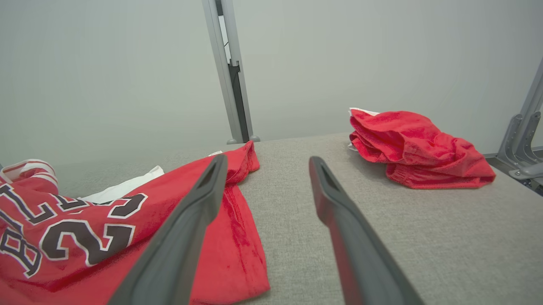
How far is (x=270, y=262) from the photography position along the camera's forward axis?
0.620ft

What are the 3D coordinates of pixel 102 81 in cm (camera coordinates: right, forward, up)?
(-54.6, 65.9, 22.4)

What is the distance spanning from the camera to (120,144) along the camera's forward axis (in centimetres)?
76.3

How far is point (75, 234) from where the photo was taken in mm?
188

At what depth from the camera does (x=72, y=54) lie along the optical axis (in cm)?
61.9

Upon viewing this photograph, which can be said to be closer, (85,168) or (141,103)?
(85,168)

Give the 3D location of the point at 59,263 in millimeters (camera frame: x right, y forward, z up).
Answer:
(-195, 180, -106)

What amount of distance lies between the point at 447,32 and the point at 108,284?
925 mm

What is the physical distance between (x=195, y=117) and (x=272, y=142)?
0.404m

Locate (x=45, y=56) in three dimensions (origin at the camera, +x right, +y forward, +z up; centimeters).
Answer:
(-71.8, 62.1, 29.6)

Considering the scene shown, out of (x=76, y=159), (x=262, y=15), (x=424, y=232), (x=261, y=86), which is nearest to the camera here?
(x=424, y=232)

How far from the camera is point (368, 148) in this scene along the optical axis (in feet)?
0.956

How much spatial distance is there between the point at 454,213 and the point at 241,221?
9.10 inches

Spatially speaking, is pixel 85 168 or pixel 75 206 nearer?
pixel 75 206

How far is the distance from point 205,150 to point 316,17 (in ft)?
1.604

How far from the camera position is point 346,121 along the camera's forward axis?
0.729 m

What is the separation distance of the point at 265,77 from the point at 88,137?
68.8 centimetres

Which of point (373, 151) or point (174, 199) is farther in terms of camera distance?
point (373, 151)

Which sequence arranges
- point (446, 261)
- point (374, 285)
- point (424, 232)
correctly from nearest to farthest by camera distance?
point (374, 285) < point (446, 261) < point (424, 232)

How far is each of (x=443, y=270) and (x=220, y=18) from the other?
71.0 cm

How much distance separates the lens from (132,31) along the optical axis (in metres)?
0.595

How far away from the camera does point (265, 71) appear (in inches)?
25.95

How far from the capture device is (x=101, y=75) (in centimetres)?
65.0
